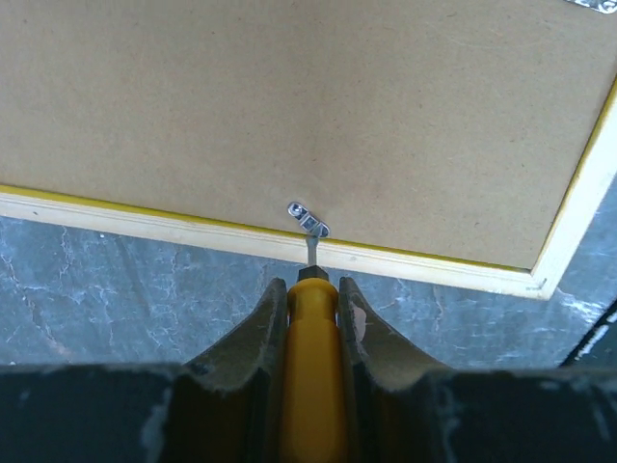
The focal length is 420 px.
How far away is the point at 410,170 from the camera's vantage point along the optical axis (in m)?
0.19

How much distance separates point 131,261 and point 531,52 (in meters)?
0.24

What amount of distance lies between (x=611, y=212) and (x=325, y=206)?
0.14 meters

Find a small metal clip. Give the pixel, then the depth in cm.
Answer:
[308, 220], 21.3 cm

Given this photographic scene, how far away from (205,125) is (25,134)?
9.7 cm

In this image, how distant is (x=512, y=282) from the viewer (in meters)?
0.22

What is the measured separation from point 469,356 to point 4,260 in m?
0.31

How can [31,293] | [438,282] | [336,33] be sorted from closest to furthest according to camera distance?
[336,33] → [438,282] → [31,293]

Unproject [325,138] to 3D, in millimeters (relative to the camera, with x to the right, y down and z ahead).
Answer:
(8, -42, 189)

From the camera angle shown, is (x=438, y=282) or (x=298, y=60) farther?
(x=438, y=282)

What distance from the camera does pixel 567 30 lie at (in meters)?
0.16

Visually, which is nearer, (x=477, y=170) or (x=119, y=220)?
(x=477, y=170)

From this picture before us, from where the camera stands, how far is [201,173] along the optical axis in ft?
0.69

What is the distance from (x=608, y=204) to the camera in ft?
0.64

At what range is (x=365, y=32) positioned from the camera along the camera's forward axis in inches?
6.40

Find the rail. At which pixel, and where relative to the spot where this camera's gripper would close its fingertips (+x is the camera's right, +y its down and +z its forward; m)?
[147, 230], offset (-0.092, -0.020, 0.084)

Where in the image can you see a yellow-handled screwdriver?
(312, 367)

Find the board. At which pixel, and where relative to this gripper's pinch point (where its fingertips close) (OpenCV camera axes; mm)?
(243,96), offset (-31, -78, 35)

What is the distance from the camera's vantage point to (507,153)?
0.615 feet

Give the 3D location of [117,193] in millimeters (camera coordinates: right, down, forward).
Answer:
(-102, -20, 224)

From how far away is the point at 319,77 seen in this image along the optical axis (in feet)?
0.57
